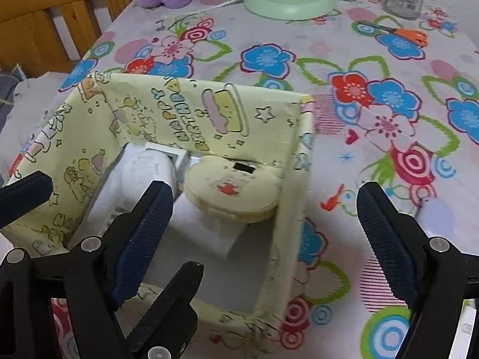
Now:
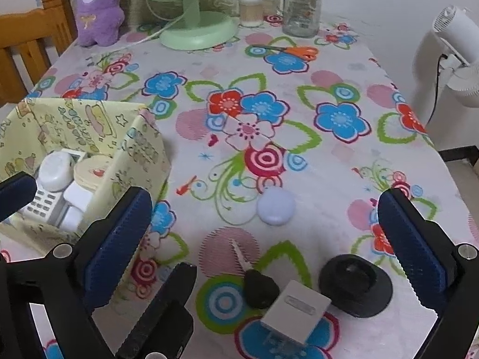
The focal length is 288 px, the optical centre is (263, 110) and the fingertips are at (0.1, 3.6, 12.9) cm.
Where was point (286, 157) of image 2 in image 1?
[434, 162]
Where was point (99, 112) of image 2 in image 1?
[228, 100]
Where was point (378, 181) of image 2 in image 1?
out of view
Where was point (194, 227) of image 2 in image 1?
[353, 252]
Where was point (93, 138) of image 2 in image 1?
[205, 133]
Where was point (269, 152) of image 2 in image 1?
[414, 155]
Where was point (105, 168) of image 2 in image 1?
[242, 184]
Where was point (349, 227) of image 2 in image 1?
out of view
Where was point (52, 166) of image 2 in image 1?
[143, 174]
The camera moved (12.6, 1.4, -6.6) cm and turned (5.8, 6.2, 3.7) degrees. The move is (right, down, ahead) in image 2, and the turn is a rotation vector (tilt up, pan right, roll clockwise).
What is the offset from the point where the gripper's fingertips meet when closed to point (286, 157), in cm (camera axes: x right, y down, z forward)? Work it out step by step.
Same point in image 1: (434, 162)
Lens distortion: too large to triangulate
Depth ≈ 33.6 cm
Right of the camera = (x - centre x) × depth / focal length = (286 - 263) × 33.6 / 288 = 2.7 cm
Down from the camera = (y - centre y) × depth / focal length = (157 - 110) × 33.6 / 288 = 5.5 cm
Offset = (right, down, depth) - fingertips = (2.7, 5.5, 33.6) - (0.1, 3.6, 12.9) = (2.6, 1.9, 20.7) cm
Would closing now pinch that exact spot? no
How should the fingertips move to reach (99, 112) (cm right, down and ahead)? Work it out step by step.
Same point in image 1: (228, 100)
Lens distortion: too large to triangulate
Depth ≈ 26.9 cm
Right of the camera ≈ -17.4 cm
Down from the camera ≈ 0.2 cm
Offset = (right, down, depth) - fingertips = (-17.4, 0.2, 26.9) - (0.1, 3.6, 12.9) = (-17.5, -3.4, 14.0) cm
Would closing now pinch that exact spot? no
